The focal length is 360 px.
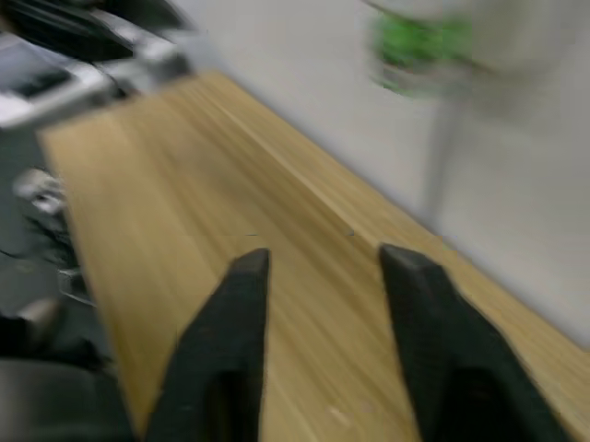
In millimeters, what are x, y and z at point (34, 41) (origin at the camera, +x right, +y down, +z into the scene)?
(-165, -114, 224)

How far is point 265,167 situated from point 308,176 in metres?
0.056

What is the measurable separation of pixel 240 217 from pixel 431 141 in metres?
0.200

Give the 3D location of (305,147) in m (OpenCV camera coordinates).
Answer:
(0.013, -0.094, 0.457)

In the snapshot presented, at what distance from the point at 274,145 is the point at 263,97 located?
12.6cm

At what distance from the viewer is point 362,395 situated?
253 millimetres

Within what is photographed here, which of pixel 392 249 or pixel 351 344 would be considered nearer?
pixel 392 249

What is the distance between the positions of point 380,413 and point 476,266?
16.0 centimetres

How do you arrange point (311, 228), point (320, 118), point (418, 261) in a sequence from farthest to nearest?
point (320, 118) → point (311, 228) → point (418, 261)

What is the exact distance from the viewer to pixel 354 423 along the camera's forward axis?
9.49 inches

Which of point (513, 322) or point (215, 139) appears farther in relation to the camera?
point (215, 139)

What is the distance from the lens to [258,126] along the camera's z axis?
0.501 meters

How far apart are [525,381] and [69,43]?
0.910 ft

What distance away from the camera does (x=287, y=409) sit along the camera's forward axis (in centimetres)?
25.0

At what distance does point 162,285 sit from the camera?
1.080 feet

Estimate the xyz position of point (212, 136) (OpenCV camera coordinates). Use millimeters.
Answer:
(-113, -116, 490)

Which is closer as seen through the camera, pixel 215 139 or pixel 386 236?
pixel 386 236

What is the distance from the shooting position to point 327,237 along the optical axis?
353mm

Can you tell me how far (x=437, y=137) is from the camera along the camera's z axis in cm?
29.3

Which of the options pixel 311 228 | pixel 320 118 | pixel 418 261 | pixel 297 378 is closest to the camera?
pixel 418 261

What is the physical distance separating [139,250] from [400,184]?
273 millimetres

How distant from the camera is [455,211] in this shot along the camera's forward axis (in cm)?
31.8

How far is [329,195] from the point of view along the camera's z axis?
0.392 metres
